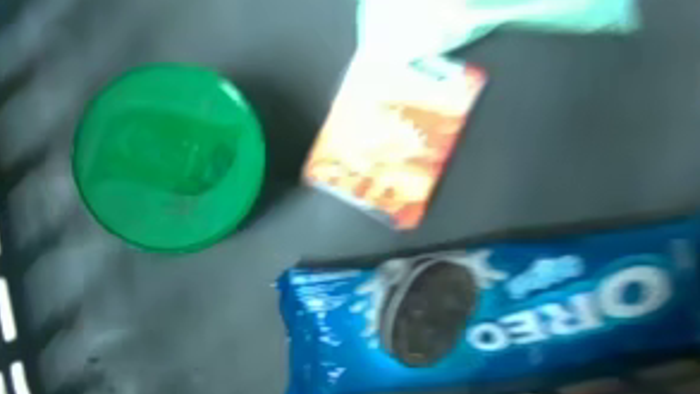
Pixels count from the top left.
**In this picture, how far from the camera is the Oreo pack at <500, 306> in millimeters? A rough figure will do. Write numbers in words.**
three hundred forty-three millimetres

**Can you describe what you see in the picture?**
A blurry view of a dark surface holding a round green object, a blue Oreo pack, a small orange and white card-like item, and something pale green at the top edge.

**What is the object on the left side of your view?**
A round green object

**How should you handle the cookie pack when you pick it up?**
Grip it gently to avoid crushing the cookies

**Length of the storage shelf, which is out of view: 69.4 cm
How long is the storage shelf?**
69.4 cm

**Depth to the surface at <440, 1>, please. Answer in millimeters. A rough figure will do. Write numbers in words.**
three hundred sixty-three millimetres

